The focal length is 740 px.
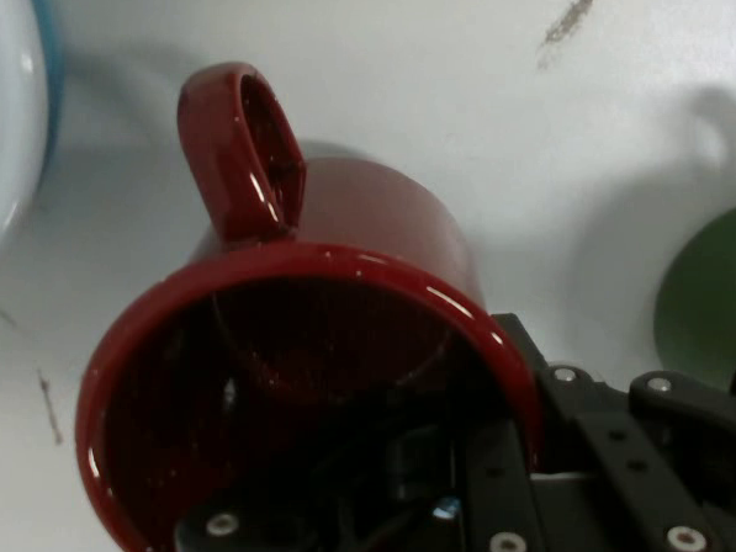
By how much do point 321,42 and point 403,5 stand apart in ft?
0.090

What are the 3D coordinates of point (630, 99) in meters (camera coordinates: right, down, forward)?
(0.082, -0.055, 0.234)

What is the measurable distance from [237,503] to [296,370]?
10.2 cm

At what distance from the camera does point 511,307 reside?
256mm

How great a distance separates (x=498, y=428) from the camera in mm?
130

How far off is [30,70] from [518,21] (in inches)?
5.75

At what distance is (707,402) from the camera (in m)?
0.138

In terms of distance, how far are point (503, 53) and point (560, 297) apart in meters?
0.083

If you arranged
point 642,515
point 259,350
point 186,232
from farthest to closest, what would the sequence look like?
point 186,232 → point 259,350 → point 642,515

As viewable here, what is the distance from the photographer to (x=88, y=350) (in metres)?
0.262

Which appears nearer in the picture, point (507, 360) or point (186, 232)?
point (507, 360)

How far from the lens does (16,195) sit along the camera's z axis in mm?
228

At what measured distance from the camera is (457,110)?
236 millimetres

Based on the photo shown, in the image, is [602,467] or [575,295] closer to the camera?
[602,467]

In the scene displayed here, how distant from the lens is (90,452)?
0.143 meters

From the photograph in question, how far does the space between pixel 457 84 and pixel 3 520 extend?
0.756 ft

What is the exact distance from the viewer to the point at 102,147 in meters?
0.241

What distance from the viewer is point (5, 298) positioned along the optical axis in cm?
25.7

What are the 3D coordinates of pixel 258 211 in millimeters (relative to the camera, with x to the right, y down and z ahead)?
(-20, -12, 137)

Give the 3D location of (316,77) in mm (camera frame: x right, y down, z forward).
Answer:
(-16, -63, 234)

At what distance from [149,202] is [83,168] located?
0.023 metres

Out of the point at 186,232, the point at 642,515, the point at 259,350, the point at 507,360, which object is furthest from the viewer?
the point at 186,232

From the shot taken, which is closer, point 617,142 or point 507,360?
point 507,360
